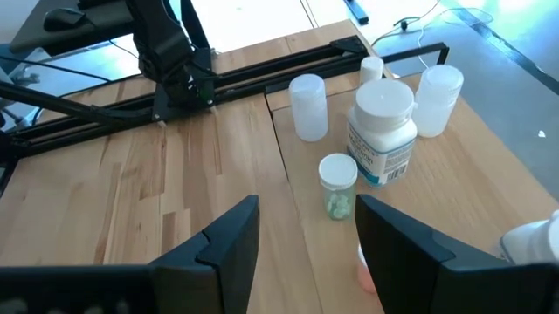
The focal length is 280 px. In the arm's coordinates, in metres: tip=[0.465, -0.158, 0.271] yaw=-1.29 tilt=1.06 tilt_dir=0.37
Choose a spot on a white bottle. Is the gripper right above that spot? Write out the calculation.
White bottle: pixel (381, 126)
Where the gripper would land: (325, 292)
Offset right in the picture ≈ 0.049 m
Offset up in the picture ≈ 0.086 m
Picture right, in the arm's axes = (cos(yaw), sin(yaw)) = (cos(-1.29), sin(-1.29)) = (0.277, -0.961)
Picture up, in the arm's axes = (-sin(yaw), cos(yaw)) = (0.961, 0.277)
Move = offset right × picture right + offset up × picture up = 0.049 × (0.277, -0.961) + 0.086 × (0.961, 0.277) = (0.096, -0.023) m
Target = tip + move = (0.465, -0.158) + (0.096, -0.023) = (0.561, -0.181) m
Length of the move = √(0.096² + (-0.023)²) = 0.099 m
Lined up (within 0.02 m)? 0.099 ≥ 0.02, so no
